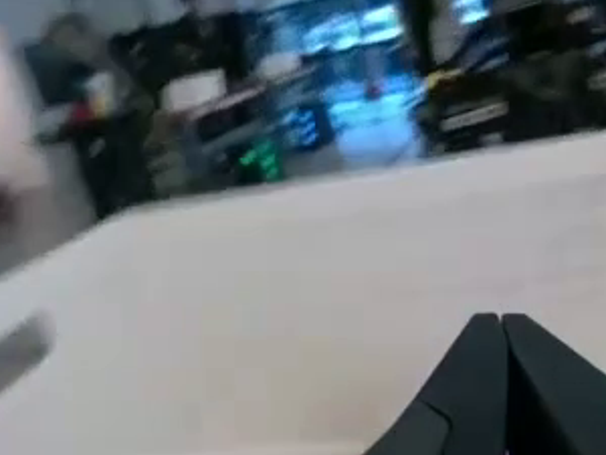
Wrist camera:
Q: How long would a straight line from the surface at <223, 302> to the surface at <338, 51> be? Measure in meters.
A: 5.07 m
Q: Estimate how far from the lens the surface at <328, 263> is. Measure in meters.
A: 0.41 m
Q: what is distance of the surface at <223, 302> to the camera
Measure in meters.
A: 0.44 m
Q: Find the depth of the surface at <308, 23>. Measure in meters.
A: 5.32 m
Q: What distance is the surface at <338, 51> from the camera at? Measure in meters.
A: 5.28 m
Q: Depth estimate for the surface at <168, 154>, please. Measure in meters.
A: 4.60 m
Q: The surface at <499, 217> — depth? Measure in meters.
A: 0.37 m
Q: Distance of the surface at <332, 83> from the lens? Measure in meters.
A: 5.32 m
